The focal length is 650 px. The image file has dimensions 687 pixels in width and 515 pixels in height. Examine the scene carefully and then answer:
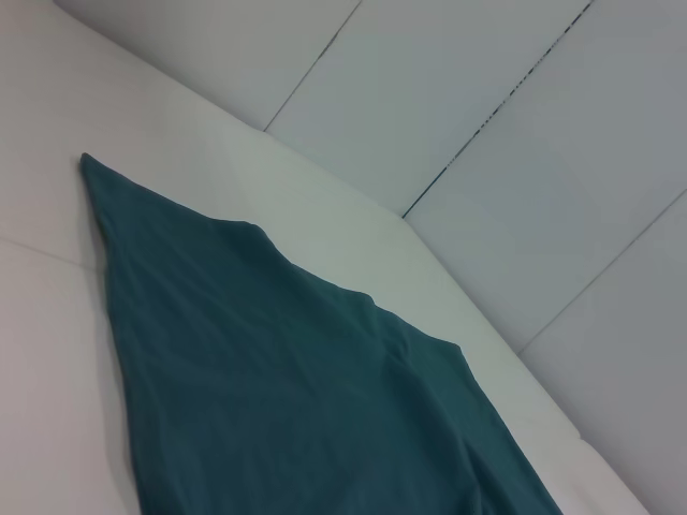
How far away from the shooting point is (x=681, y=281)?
0.966 meters

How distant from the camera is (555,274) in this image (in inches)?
43.51

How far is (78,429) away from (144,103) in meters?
0.560

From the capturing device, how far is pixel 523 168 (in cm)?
119.1

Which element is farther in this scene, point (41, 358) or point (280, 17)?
point (280, 17)

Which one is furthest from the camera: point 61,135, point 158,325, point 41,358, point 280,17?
point 280,17

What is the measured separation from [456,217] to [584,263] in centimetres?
27.5

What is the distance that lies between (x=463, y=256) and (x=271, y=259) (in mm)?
694

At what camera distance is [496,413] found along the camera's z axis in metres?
0.739

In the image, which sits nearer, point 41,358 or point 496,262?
point 41,358

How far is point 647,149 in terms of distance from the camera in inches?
41.21

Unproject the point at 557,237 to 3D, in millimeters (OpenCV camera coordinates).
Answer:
(376, -42, 1118)

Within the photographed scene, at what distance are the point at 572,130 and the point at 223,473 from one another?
3.219 feet

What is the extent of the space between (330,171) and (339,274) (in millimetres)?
461

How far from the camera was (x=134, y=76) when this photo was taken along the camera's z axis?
0.858 metres

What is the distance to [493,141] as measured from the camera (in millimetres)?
1247

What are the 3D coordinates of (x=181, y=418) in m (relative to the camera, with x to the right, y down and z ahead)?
(-0.084, 0.085, 0.355)

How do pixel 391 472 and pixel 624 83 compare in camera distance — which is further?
pixel 624 83

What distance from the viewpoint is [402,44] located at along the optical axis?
1083 millimetres

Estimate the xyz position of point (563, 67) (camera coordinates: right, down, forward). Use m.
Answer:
(0.404, -0.349, 1.177)

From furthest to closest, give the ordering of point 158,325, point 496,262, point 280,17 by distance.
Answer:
1. point 496,262
2. point 280,17
3. point 158,325

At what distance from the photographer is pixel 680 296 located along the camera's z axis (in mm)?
962

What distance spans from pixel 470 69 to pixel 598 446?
66.0 centimetres
